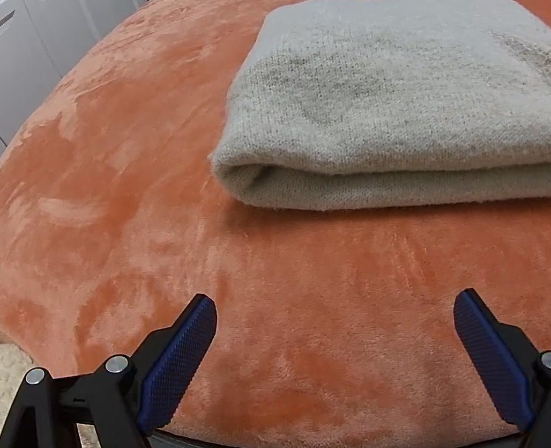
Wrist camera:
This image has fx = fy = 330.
distance between the surface at 497,49 and the surface at 494,216 - 11.2 centimetres
the surface at 211,284 distance to camera - 17.6 centimetres
spatial distance the surface at 550,6 to the surface at 158,393 - 66.9 centimetres
d_depth(the surface at 494,216, the surface at 533,267) - 2.2 centimetres
the surface at 497,49 z distance from camera - 15.5 centimetres
camera range to the surface at 460,274 - 14.3 centimetres
farther item, the surface at 158,393 vs the surface at 550,6 - the surface at 550,6
the surface at 460,274 → the surface at 211,284 length - 13.0 centimetres
